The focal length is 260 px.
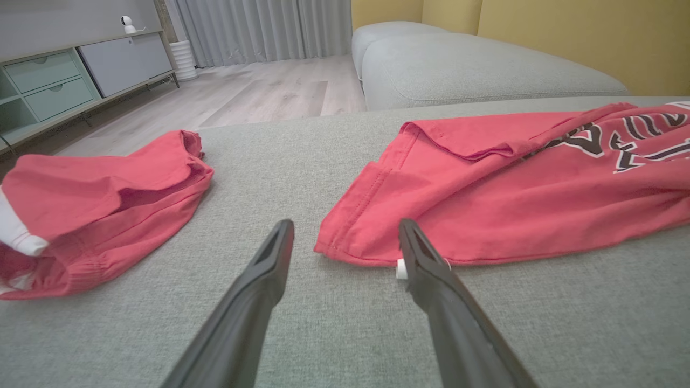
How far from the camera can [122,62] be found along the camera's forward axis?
1.812m

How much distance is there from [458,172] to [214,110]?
6.409ft

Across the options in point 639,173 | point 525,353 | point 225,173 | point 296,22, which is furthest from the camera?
point 296,22

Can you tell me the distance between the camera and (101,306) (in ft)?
0.524

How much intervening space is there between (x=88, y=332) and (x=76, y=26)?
284.0cm

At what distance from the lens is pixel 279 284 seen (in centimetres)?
8.3

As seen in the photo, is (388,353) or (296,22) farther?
(296,22)

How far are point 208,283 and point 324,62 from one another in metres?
3.206

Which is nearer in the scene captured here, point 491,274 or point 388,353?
point 388,353

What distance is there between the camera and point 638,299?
0.440 ft

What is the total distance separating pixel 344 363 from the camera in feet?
0.416

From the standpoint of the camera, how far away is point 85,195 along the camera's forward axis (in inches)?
7.32

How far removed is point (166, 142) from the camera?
27.0 centimetres

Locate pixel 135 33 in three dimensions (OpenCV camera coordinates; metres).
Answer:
(-1.612, -1.334, 1.936)

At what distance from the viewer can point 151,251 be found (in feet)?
0.624

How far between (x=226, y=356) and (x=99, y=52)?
2457mm

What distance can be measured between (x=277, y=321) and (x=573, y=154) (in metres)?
0.255

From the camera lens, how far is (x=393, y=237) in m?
0.166

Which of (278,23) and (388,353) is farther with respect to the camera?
(278,23)

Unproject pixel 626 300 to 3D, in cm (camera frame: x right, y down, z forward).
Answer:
(15.2, 5.1, 13.4)

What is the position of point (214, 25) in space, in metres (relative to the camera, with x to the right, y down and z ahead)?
(-1.585, -2.192, 3.112)

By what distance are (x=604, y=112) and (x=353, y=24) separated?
2.756 meters

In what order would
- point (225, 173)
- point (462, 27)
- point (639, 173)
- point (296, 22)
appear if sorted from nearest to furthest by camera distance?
point (639, 173) → point (225, 173) → point (462, 27) → point (296, 22)
